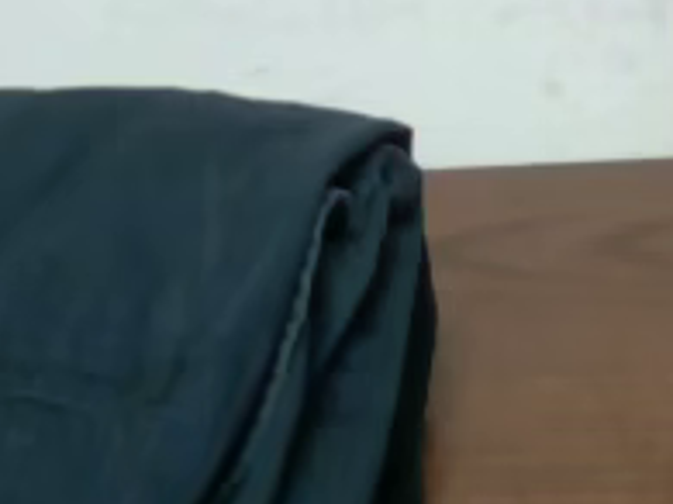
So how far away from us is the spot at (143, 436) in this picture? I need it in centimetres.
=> approx. 26.7cm
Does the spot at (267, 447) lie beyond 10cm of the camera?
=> yes
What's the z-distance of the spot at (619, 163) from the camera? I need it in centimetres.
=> approx. 60.0cm
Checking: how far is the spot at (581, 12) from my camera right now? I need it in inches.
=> approx. 22.7in
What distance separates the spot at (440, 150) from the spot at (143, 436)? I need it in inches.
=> approx. 15.1in
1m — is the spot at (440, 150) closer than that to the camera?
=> yes
